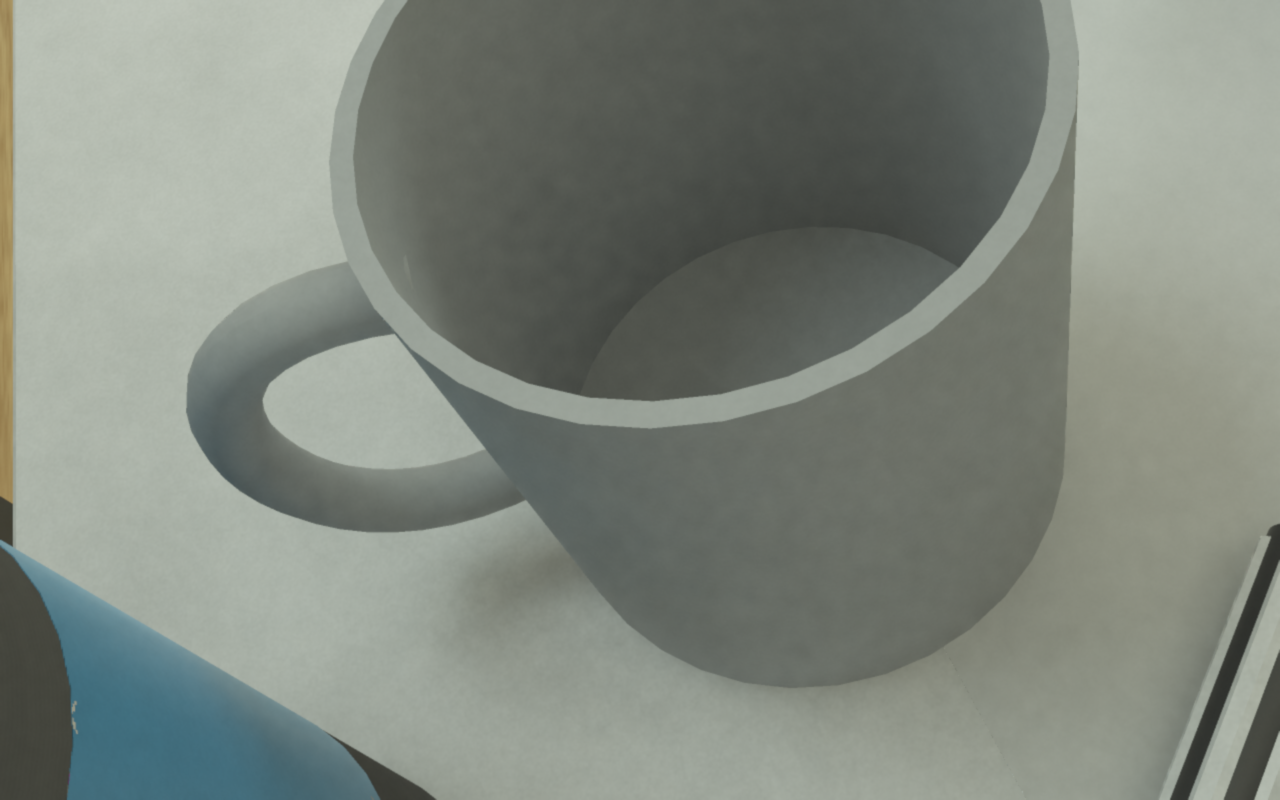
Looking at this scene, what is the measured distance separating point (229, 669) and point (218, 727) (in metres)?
0.10

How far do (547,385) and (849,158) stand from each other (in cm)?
6.2

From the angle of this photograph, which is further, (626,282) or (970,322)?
(626,282)

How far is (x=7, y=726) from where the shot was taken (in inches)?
4.67

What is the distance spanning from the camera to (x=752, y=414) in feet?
0.48

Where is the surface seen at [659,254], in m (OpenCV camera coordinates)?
(0.003, -0.025, 0.260)

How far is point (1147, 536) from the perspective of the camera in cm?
22.9

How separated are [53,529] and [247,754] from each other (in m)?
0.14

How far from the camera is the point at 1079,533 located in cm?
23.2

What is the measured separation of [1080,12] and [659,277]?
93mm

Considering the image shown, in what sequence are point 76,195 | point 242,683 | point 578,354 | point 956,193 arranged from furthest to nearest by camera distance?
point 76,195
point 578,354
point 956,193
point 242,683

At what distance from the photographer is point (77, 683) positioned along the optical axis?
0.13m

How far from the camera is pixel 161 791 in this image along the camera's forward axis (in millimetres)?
139

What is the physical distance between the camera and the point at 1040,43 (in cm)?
16.6

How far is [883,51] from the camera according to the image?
21.2 centimetres

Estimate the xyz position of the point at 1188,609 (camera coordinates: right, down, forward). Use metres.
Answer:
(0.082, 0.031, 0.223)

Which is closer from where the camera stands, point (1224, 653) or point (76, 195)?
point (1224, 653)
